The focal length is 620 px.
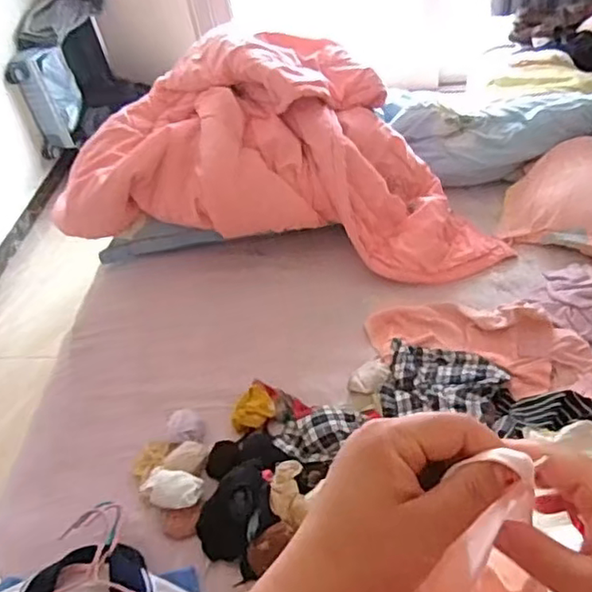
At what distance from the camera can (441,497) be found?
10.95 inches

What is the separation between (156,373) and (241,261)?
13.59 inches

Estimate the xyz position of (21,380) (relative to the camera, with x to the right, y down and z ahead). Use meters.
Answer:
(-0.814, 0.253, 1.957)

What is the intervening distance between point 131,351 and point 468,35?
199.5 centimetres

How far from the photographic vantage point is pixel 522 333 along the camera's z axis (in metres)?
1.202

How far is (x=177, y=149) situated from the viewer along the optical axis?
137.2 centimetres

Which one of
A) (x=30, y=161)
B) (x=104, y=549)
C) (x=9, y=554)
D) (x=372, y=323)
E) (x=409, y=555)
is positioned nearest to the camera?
(x=409, y=555)

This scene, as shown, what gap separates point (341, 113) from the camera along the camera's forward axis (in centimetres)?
139.4

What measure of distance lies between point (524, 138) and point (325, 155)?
53.1 cm

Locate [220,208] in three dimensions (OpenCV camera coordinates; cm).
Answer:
(-16.0, -19.1, 136.7)

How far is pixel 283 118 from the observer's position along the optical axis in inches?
54.77

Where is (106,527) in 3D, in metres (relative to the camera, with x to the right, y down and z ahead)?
(-0.285, 0.351, 0.980)

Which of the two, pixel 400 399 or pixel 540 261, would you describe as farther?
pixel 540 261

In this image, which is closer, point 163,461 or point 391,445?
point 391,445

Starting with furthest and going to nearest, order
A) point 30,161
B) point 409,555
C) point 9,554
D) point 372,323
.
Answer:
point 30,161, point 372,323, point 9,554, point 409,555

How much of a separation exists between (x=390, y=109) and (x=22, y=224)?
1.481m

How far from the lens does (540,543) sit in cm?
31.0

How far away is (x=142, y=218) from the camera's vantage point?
1.442m

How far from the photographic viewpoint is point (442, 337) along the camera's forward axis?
123.0 centimetres

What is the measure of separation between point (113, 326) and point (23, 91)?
4.936 feet

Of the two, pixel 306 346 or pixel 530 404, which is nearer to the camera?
pixel 530 404

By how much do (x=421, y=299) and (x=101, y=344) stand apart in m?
0.689

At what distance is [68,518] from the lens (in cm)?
111.2
